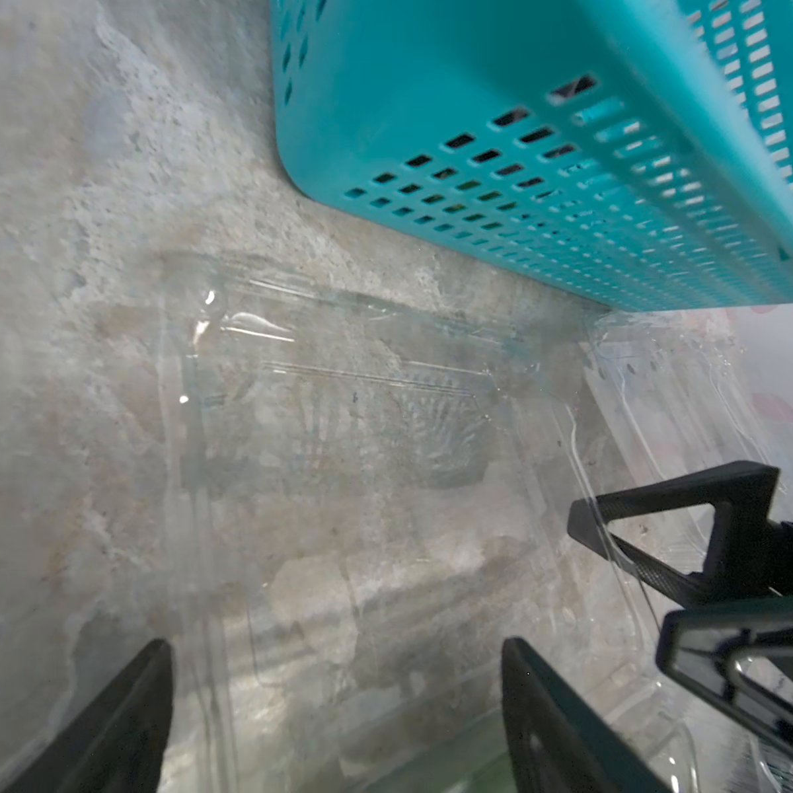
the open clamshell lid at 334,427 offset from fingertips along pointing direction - 2.7 in
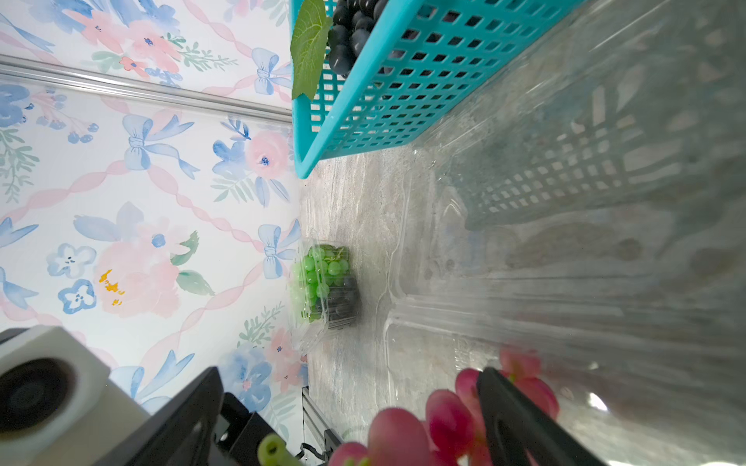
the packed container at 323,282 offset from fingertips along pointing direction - 10.1 in
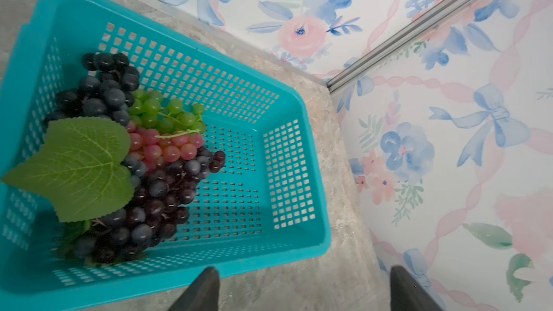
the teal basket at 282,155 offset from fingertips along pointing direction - 12.9 in
